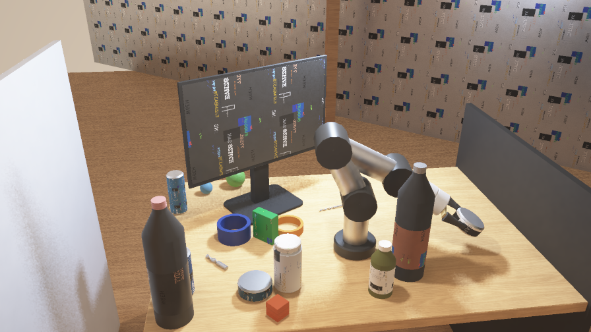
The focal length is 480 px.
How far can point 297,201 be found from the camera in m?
1.568

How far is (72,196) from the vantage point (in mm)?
1489

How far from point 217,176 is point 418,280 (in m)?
0.629

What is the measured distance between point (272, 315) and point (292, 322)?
0.048 metres

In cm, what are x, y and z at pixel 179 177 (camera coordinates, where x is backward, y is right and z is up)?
(-146.0, -35.2, -3.5)

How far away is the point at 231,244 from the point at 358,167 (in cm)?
42.6

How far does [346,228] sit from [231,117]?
1.473ft

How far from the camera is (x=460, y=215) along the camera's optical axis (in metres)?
1.294

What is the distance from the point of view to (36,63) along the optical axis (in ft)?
4.181

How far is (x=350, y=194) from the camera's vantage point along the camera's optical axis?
1.229 metres

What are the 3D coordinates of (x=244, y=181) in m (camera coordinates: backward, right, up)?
(-1.715, -0.182, -0.055)

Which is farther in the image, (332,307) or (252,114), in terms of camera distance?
(252,114)

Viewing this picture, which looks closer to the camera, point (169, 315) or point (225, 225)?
point (169, 315)

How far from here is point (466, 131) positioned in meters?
1.733

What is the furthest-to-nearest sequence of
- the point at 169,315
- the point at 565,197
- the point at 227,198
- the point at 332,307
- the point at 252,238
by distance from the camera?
the point at 227,198 > the point at 252,238 > the point at 565,197 > the point at 332,307 > the point at 169,315

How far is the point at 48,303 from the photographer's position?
4.157 feet

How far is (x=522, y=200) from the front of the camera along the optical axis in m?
1.414
